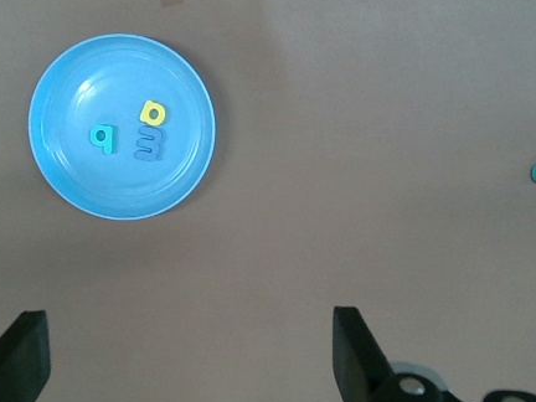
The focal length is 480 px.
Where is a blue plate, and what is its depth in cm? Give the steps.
Pixel: (118, 166)
Endpoints: (29, 126), (215, 126)
Size in the image = 215 - 29 = 186 px
Real size: about 19.8 cm
Distance = focal length * real size / size in the image = 480 * 19.8 / 186 = 51.1 cm
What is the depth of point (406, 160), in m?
0.537
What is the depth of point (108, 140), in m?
0.525
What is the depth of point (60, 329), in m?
0.565
